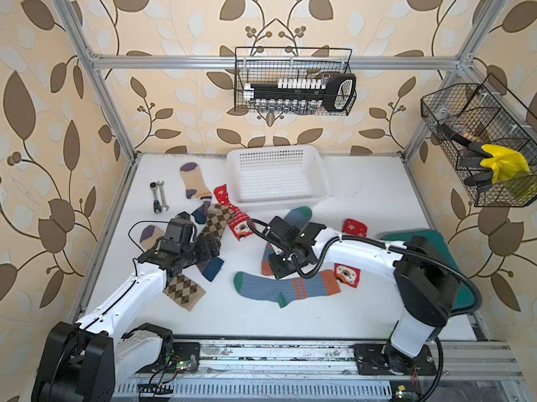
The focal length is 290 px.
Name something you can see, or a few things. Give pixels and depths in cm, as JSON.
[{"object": "white plastic basket", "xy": [259, 179], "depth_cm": 115.2}, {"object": "silver wrench", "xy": [160, 184], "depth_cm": 113.0}, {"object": "black tool in basket", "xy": [483, 180], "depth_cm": 65.2}, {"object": "black socket set holder", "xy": [336, 91], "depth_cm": 85.3}, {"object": "yellow rubber glove", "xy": [508, 164], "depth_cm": 69.8}, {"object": "green handled ratchet wrench", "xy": [157, 207], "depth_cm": 104.9}]
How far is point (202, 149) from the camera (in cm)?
124.2
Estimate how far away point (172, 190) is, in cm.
110.0
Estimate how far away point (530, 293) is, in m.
0.715
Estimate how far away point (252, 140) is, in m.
1.212
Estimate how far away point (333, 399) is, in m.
0.698
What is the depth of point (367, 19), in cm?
85.4
